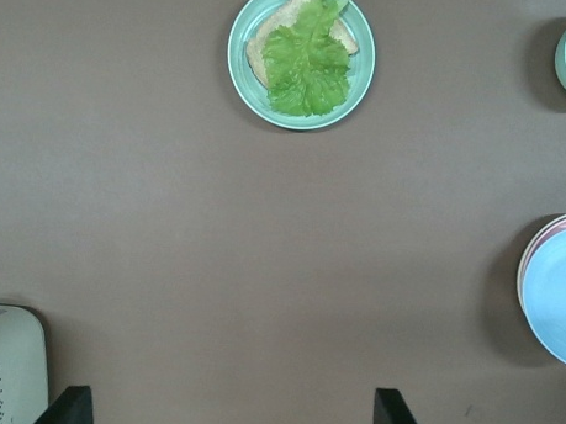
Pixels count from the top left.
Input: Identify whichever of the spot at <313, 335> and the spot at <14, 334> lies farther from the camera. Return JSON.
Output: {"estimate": "spot at <313, 335>"}
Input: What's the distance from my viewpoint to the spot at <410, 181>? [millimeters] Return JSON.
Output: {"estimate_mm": 689}
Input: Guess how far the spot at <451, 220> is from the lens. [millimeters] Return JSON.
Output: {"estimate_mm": 694}
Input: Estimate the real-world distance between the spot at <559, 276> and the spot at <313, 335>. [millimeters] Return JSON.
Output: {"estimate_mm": 361}
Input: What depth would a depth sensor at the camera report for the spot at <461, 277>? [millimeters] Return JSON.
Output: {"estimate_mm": 695}
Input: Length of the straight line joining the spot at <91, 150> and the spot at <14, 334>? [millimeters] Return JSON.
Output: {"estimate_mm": 257}
